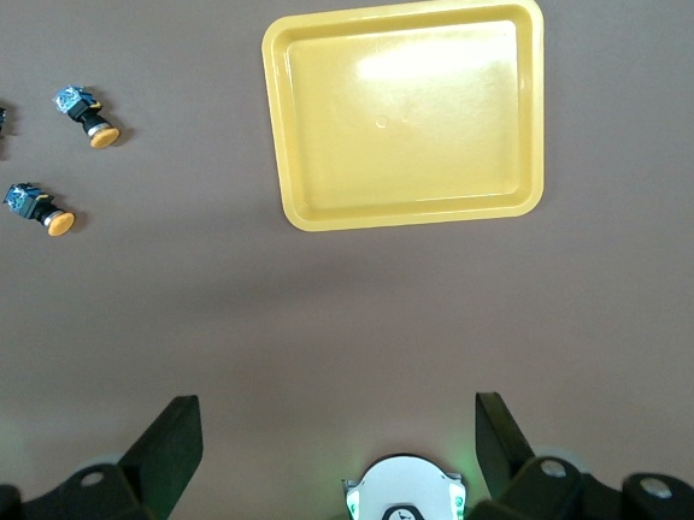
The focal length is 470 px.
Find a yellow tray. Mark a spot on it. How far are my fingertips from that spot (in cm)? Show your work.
Where the fingertips would meet: at (338, 402), depth ~ 16.4 cm
Yellow tray: at (407, 105), depth ~ 59.4 cm
Forward = object depth - fingertip depth = 59.4 - 16.4 = 43.0 cm
Right of the fingertips ~ 6.0 cm
Down from the fingertips ~ -22.3 cm
Distance = sqrt(forward**2 + right**2 + down**2) = sqrt(43.0**2 + 6.0**2 + (-22.3)**2) = 48.8 cm
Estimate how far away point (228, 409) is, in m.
0.720
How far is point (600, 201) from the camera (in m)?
0.610
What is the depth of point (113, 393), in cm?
72.3
